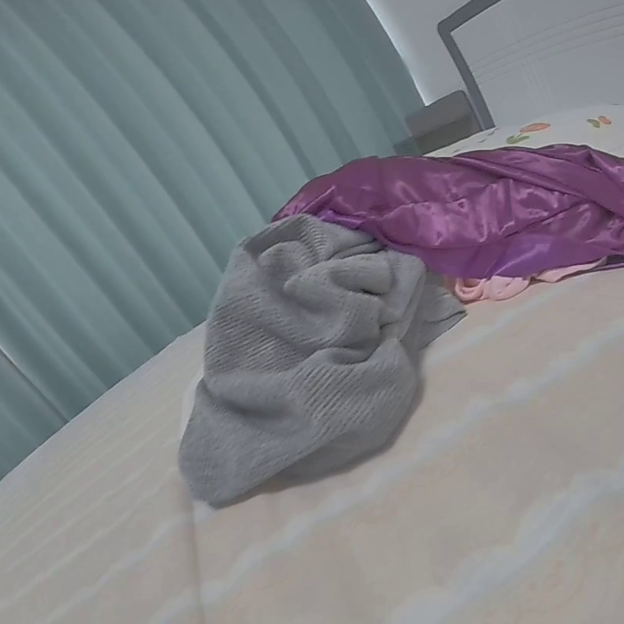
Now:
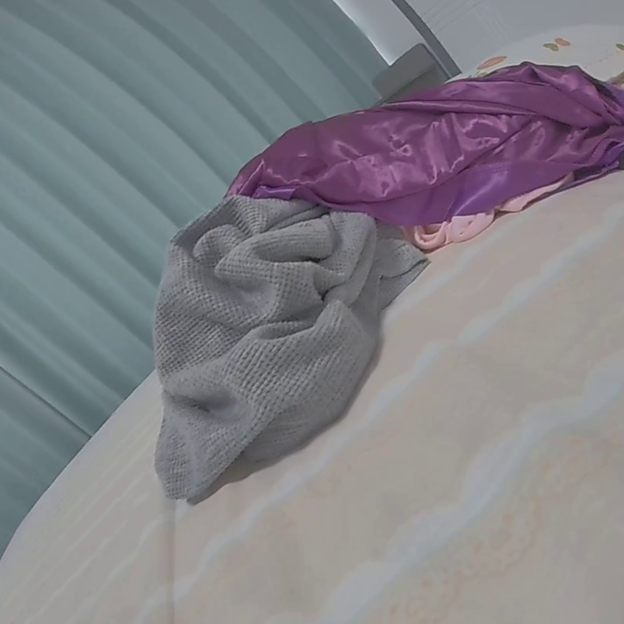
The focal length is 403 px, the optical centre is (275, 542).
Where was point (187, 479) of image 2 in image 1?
[219, 482]
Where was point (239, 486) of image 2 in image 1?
[276, 498]
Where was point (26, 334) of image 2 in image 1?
[19, 305]
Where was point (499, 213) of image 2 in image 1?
[534, 280]
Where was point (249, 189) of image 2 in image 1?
[313, 210]
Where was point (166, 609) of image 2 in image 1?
[196, 611]
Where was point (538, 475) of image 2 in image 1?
[584, 531]
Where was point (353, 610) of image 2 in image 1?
out of view
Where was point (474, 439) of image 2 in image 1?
[526, 492]
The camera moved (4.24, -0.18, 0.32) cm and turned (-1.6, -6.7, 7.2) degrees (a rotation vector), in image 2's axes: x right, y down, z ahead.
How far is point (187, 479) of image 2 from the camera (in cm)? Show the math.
Match in image 1: (219, 482)
Lens distortion: small
Without the rotation = (219, 482) rotated by (1.6, 6.7, -7.2) degrees = (259, 476)
Parallax in x = 259 - 187 = 72 px
Pixels from centre = 259 - 275 = -16 px
Depth = (focal length * move right - pixels from centre * move ahead) / parallax = (403 * 4.24 - (-16) * 0.32) / 72 = (1708.72 - (-5.12)) / 72 = 1713.84 / 72 = 23.8 cm
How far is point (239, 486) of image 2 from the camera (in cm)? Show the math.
Match in image 1: (276, 498)
Lens distortion: small
Without the rotation = (276, 498) rotated by (1.6, 6.7, -7.2) degrees = (317, 484)
Parallax in x = 317 - 239 = 78 px
Pixels from centre = 317 - 275 = 42 px
Depth = (focal length * move right - pixels from centre * move ahead) / parallax = (403 * 4.24 - 42 * 0.32) / 78 = (1708.72 - 13.44) / 78 = 1695.28 / 78 = 21.7 cm
